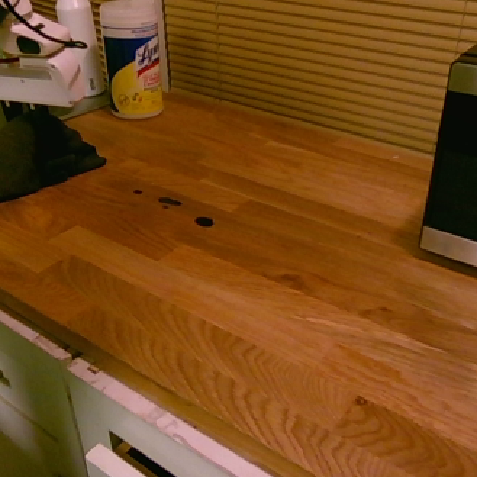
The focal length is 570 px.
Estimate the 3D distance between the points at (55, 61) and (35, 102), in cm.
8.5
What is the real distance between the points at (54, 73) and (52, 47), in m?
0.038
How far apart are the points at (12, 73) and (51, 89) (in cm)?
6.3
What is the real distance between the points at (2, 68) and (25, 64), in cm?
4.6
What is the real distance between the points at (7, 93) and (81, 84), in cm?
11.2
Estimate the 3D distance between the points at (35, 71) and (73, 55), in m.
0.057
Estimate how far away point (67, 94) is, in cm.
79.6
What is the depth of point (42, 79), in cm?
79.4
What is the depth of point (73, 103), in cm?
80.5
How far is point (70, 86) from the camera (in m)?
0.786
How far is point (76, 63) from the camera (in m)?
0.796
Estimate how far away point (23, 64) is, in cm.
78.7
